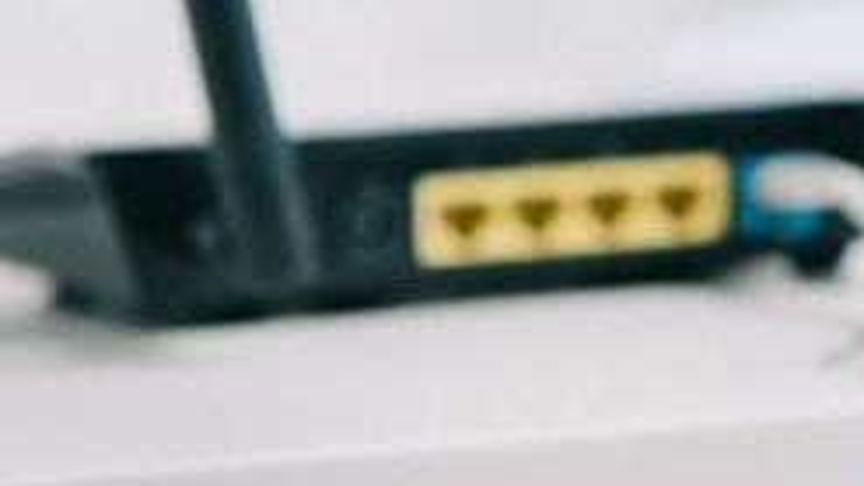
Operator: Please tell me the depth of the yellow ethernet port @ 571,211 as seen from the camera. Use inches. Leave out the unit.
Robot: 30.9
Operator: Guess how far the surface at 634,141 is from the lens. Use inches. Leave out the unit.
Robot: 30.9
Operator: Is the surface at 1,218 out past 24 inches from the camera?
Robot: yes
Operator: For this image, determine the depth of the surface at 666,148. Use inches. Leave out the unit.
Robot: 31.0
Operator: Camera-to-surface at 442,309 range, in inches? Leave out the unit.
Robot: 30.9
